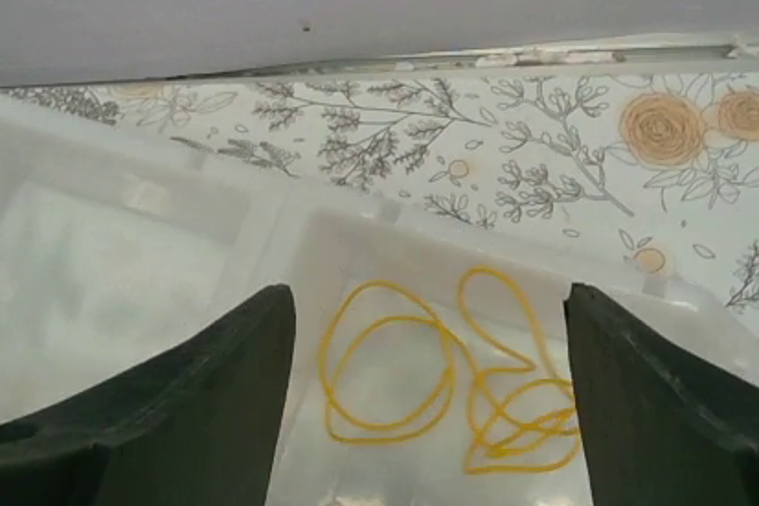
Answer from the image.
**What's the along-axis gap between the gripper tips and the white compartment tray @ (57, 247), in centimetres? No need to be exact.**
11

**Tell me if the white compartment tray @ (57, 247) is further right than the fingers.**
no

